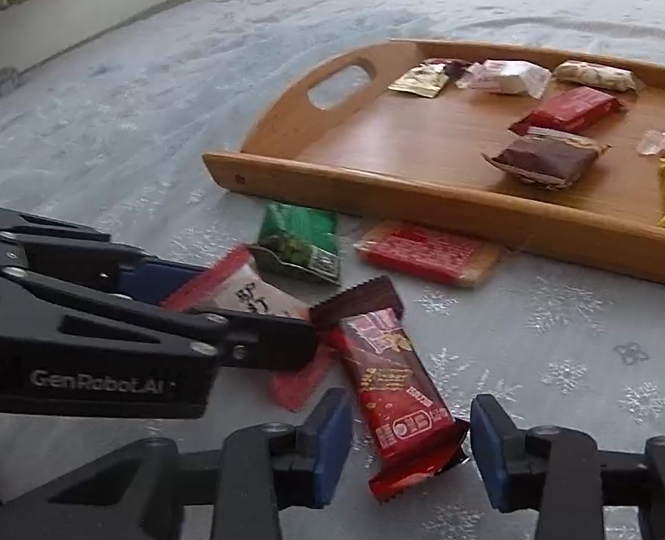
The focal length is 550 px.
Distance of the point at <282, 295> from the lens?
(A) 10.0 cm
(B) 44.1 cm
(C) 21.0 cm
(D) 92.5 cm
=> C
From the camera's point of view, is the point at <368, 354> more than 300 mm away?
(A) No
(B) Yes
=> A
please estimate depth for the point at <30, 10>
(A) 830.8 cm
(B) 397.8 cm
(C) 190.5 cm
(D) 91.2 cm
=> D
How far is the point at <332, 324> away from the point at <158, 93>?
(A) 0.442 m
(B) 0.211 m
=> A
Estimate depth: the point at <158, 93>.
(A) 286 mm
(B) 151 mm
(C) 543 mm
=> C
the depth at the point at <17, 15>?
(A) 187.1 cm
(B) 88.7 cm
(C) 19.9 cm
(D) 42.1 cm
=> B
